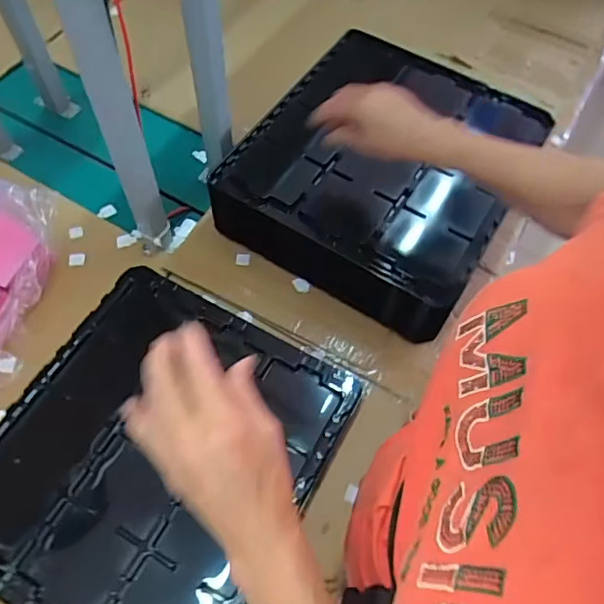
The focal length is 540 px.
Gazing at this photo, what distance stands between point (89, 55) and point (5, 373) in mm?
386

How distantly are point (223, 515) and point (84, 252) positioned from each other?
1.736ft

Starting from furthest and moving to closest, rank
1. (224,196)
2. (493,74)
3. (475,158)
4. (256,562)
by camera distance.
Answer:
(493,74) → (224,196) → (475,158) → (256,562)

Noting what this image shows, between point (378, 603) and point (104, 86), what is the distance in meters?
0.531

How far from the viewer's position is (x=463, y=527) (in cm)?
25.1

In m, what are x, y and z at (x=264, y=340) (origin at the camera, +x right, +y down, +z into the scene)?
(-0.046, 0.047, 0.665)

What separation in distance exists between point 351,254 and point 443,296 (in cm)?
12.0

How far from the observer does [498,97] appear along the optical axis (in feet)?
2.603

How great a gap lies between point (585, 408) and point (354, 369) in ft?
1.543

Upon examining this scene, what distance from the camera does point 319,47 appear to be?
4.096ft

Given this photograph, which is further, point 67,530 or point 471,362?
point 67,530

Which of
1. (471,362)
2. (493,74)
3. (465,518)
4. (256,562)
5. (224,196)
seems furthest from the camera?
(493,74)

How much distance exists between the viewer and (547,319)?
274 mm

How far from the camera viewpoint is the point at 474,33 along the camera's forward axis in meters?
1.360

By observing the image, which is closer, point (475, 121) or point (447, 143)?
point (447, 143)

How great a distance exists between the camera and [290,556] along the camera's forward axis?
0.339m

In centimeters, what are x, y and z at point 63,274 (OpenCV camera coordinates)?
(-33.5, -3.9, 75.7)

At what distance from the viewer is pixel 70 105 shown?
90.7 centimetres

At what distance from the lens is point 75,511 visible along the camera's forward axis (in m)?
0.565

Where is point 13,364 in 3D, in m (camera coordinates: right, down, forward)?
(-0.352, 0.076, 0.657)

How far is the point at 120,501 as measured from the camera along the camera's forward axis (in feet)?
1.888

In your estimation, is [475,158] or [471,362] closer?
[471,362]

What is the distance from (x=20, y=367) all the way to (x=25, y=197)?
8.59 inches
